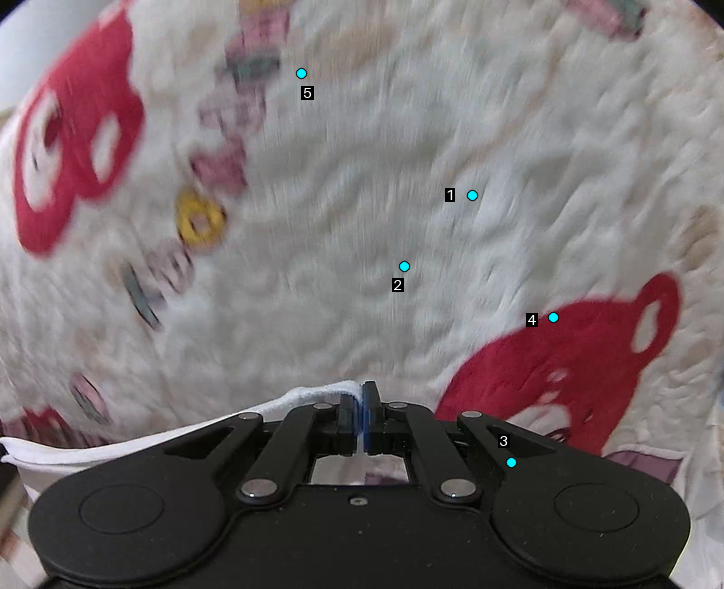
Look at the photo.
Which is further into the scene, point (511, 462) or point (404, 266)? Point (404, 266).
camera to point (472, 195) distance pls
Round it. 7 in.
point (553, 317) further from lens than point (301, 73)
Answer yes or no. Yes.
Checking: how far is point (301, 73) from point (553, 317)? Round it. 9 in.
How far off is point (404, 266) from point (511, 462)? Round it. 6 in.
